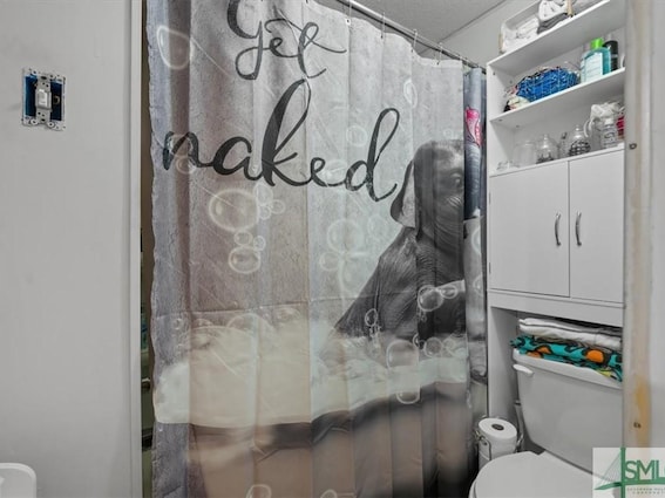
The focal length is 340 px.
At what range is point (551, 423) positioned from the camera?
4.30 ft

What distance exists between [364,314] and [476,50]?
1.47 meters

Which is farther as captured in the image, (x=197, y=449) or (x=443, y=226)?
(x=443, y=226)

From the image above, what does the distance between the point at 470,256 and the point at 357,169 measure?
700 mm

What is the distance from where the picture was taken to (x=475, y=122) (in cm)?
154

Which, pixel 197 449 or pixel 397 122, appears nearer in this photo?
pixel 197 449

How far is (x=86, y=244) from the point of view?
0.85 m

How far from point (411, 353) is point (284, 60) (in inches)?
45.3

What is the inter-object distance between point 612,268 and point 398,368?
2.67ft

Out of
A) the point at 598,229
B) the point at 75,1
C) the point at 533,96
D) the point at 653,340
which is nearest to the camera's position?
the point at 653,340

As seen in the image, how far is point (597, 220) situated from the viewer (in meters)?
1.16

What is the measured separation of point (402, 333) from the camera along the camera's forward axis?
135 centimetres

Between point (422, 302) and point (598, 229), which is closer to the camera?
point (598, 229)

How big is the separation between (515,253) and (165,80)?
1.39 metres

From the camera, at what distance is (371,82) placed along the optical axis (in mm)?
1267

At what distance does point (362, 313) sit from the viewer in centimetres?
127

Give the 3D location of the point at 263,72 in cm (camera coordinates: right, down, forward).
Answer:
(-21, -54, 105)

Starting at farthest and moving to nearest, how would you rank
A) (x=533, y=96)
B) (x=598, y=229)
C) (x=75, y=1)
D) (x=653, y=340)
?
(x=533, y=96) → (x=598, y=229) → (x=75, y=1) → (x=653, y=340)

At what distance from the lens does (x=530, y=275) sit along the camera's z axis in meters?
1.36

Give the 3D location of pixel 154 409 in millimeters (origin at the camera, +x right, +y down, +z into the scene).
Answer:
(-469, 424, 912)

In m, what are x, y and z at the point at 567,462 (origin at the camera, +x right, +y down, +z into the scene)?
(0.87, 0.79, 1.26)

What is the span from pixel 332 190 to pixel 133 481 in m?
1.00

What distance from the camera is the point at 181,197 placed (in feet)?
3.13
